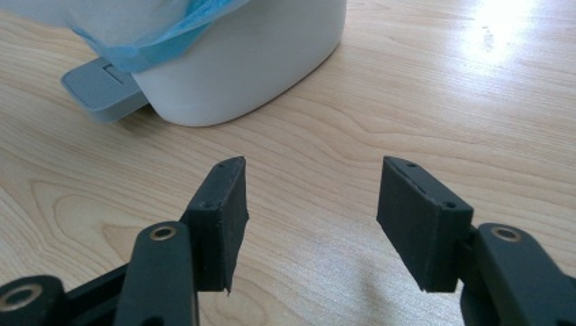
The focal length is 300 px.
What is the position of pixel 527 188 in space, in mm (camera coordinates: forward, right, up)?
(146, 119, -13)

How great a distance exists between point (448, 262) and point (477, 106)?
0.488 ft

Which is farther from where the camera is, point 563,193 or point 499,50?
point 499,50

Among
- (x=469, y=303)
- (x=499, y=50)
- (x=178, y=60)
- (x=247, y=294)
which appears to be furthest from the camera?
(x=499, y=50)

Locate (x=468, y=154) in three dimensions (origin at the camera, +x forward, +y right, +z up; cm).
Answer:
(16.2, 10.0, 0.5)

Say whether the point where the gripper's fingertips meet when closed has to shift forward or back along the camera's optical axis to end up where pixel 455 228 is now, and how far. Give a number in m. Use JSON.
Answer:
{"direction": "back", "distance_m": 0.043}

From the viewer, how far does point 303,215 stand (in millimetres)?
149

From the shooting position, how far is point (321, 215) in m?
0.148

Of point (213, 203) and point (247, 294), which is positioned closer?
point (213, 203)

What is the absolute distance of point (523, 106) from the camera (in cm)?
17.9

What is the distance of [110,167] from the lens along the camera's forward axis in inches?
7.27

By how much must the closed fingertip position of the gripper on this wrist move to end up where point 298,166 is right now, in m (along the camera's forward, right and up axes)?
(0.057, -0.003, 0.004)

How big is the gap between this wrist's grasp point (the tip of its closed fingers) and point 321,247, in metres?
0.042

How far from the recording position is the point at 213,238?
71mm

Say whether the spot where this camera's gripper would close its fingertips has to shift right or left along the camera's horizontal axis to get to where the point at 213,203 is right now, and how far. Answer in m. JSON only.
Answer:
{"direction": "left", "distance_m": 0.027}

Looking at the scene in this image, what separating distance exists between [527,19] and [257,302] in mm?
294

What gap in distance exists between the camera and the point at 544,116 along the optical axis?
17.3cm

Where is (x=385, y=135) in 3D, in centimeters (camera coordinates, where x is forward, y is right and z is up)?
(17.7, 5.8, 1.6)

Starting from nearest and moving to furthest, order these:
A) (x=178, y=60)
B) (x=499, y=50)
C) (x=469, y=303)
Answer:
1. (x=469, y=303)
2. (x=178, y=60)
3. (x=499, y=50)

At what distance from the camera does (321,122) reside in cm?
18.9

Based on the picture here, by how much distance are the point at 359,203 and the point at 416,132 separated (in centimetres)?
6.1

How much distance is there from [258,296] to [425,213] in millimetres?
84

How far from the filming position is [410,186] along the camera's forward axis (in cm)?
8.1

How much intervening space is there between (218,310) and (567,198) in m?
0.170

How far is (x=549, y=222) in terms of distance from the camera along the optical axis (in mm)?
134

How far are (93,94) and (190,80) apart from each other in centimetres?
7.2

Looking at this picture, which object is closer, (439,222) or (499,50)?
(439,222)
